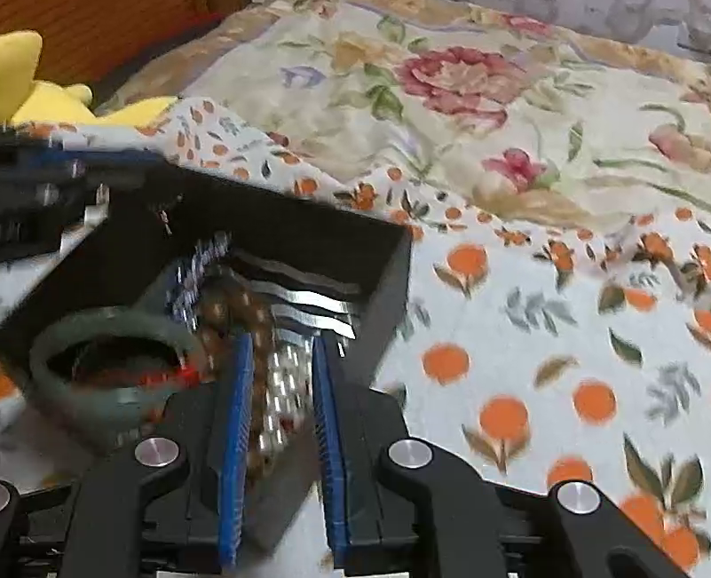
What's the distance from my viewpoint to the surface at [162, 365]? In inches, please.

~9.1 inches

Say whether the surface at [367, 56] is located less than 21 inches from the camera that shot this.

No

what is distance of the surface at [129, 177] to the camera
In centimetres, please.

~17.6 centimetres

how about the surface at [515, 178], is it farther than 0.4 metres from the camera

Yes

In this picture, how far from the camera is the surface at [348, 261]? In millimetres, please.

~237 millimetres

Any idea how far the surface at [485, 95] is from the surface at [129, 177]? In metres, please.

~0.883 metres

